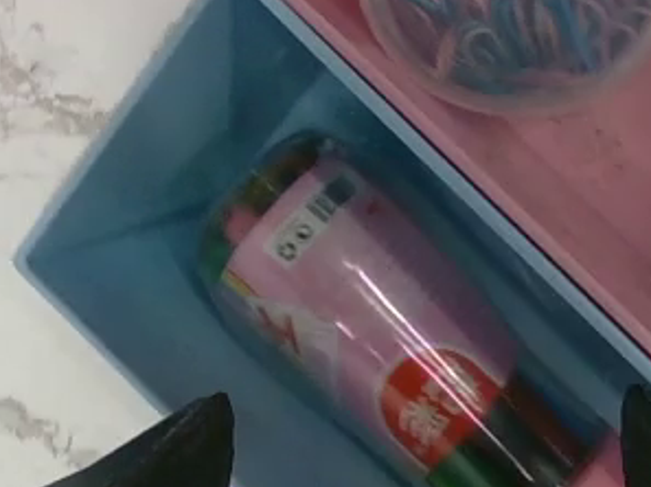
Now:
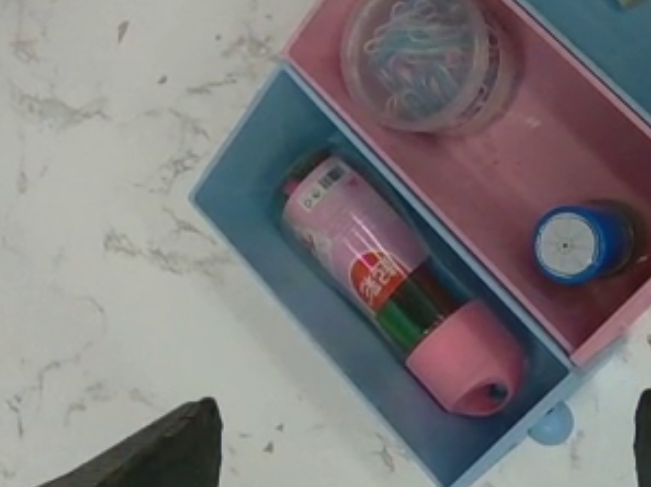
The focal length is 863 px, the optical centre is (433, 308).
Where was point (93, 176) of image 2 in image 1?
out of view
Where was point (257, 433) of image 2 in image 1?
out of view
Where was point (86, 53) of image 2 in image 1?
out of view
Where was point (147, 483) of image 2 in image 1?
on the gripper
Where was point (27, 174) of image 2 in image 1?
out of view
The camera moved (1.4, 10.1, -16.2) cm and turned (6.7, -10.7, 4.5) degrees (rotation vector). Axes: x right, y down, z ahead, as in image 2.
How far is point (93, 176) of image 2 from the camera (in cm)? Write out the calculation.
In image 1: out of view, so can't triangulate
Estimated depth ≈ 47.2 cm
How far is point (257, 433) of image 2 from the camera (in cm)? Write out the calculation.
In image 1: out of view, so can't triangulate
Estimated depth ≈ 44.6 cm
